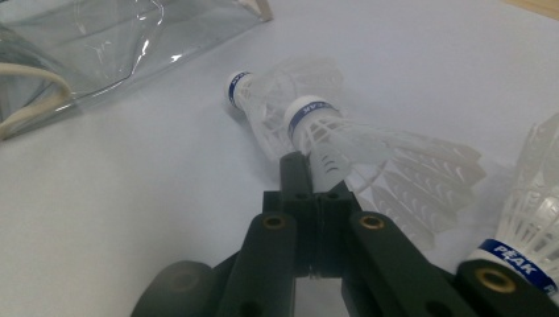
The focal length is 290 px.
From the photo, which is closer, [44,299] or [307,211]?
[307,211]

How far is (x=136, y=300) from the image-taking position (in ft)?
0.450

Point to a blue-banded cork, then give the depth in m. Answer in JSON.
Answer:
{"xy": [307, 112], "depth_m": 0.134}

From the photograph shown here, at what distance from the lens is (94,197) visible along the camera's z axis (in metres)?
0.175

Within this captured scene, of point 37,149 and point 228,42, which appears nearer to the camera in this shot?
point 37,149

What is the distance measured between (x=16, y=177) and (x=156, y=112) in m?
0.100

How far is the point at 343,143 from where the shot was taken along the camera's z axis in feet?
0.385

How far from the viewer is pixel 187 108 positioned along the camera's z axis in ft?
0.688

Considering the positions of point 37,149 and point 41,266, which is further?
point 37,149

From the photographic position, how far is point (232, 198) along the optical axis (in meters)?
0.163

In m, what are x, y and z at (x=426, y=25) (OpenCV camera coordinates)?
(0.120, -0.108, 0.232)

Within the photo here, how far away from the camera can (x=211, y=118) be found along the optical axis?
0.660ft

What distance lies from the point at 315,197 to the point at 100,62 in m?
0.264

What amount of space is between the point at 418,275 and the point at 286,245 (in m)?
0.027

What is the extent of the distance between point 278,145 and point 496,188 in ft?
0.377

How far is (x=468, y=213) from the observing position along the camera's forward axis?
0.447ft

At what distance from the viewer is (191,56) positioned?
24.8 cm

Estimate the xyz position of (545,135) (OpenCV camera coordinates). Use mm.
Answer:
(88, -8, 95)
